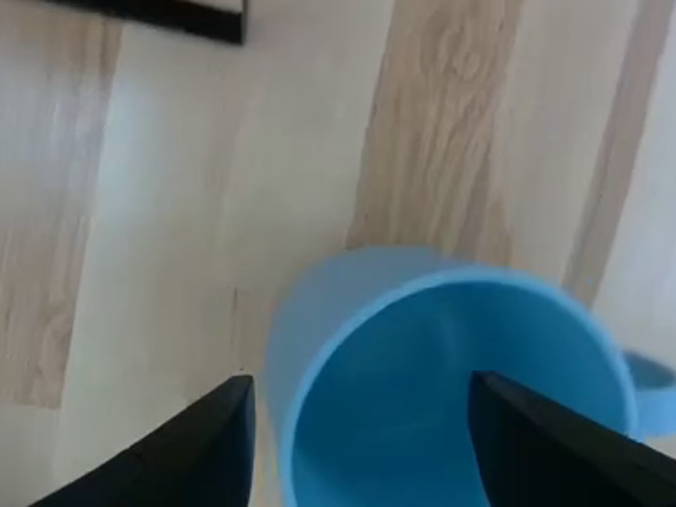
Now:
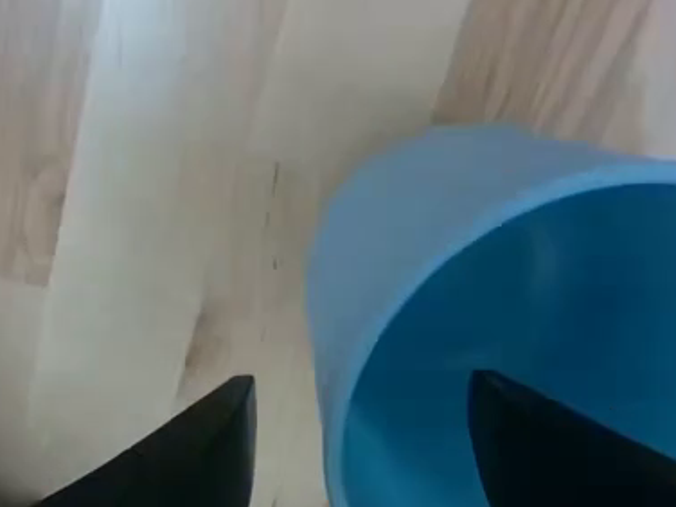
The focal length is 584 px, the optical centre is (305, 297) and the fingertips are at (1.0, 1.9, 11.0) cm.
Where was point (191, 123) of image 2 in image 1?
[166, 265]
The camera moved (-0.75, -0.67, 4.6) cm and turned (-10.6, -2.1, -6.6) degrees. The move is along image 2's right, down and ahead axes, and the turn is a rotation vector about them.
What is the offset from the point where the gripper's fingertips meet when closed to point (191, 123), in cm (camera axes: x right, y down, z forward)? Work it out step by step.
In image 1: (166, 265)
Lens distortion: small, but there's too little parallax to triangulate reliably
Estimated depth ≈ 15.6 cm
Right of the camera = (x - centre x) * depth / focal length = (191 - 305) * 15.6 / 584 = -3.0 cm
Down from the camera = (y - centre y) * depth / focal length = (123 - 297) * 15.6 / 584 = -4.6 cm
From the fingertips = (right, down, depth) - fingertips = (-3.0, -4.6, 15.6) - (1.0, 1.9, 11.0) = (-4.0, -6.5, 4.6) cm
Between the fingers? no
